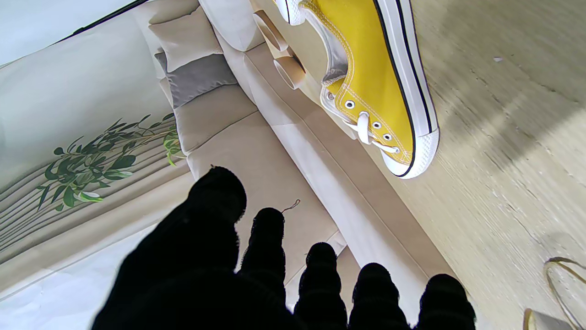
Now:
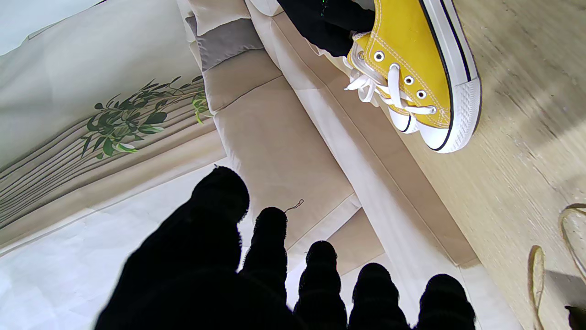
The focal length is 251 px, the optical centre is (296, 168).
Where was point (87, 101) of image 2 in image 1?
[45, 146]
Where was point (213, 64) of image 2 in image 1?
[185, 101]
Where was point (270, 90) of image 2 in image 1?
[246, 127]
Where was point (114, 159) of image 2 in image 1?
[76, 210]
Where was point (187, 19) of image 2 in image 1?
[156, 55]
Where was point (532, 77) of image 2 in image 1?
[506, 138]
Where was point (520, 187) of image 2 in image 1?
[502, 234]
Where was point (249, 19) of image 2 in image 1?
[221, 54]
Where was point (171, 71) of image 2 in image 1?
[139, 110]
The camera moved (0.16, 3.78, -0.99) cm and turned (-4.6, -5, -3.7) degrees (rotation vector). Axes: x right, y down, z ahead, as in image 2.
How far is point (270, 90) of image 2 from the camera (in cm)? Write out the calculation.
Match in image 1: (246, 127)
Lens distortion: small
Corrected for the turn = (246, 127) rotated by (4.6, 5, 3.7) degrees = (271, 104)
Disparity in y = 104 - 90 = 14 px
Pixels from centre = 104 - 168 = -64 px
Depth = (focal length · move down - pixels from centre · move ahead) / disparity = (251 · 3.78 - (-64) · (-0.99)) / 14 = (948.78 - 63.36) / 14 = 885.42 / 14 = 63.2 cm
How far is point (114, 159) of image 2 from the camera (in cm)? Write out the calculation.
Match in image 1: (76, 210)
Lens distortion: small
Corrected for the turn = (76, 210) rotated by (4.6, 5, 3.7) degrees = (112, 175)
Disparity in y = 175 - 159 = 16 px
Pixels from centre = 175 - 168 = 7 px
Depth = (focal length · move down - pixels from centre · move ahead) / disparity = (251 · 3.78 - 7 · (-0.99)) / 16 = (948.78 - (-6.93)) / 16 = 955.71 / 16 = 59.7 cm
